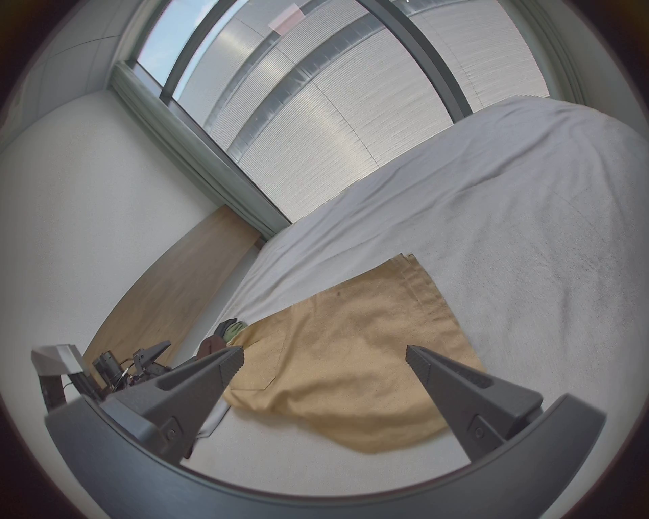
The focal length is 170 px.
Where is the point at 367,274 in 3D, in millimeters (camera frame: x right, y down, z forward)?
(77, 26, 305)

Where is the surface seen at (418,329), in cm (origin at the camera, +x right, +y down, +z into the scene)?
(11.3, 8.3, 18.5)

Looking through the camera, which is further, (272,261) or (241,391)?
(272,261)

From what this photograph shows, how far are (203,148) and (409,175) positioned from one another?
1305mm

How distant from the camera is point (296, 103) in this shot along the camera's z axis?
0.83 metres

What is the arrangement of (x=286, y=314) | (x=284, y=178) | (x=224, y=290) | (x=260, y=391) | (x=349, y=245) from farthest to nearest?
(x=284, y=178)
(x=224, y=290)
(x=349, y=245)
(x=286, y=314)
(x=260, y=391)

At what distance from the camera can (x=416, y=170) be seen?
0.52 meters

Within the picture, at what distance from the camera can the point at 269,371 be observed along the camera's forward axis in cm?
26.1

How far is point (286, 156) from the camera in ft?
3.50

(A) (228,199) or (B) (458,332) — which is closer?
(B) (458,332)

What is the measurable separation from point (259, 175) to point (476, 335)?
141.6cm

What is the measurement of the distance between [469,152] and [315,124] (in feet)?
2.88

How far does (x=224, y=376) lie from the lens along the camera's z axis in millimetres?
69

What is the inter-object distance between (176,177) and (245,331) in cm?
141.9

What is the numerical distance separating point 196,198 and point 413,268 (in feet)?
4.97

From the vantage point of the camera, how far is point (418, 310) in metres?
0.20

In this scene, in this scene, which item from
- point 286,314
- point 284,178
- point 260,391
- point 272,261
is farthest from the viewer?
point 284,178

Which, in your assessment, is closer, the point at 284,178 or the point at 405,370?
the point at 405,370

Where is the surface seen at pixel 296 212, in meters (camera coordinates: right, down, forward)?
(-0.213, -0.367, 1.320)

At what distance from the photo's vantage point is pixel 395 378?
157 millimetres

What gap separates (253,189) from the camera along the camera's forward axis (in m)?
1.18

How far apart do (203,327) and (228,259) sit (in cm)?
47.4

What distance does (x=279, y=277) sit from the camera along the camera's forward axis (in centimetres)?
64.2
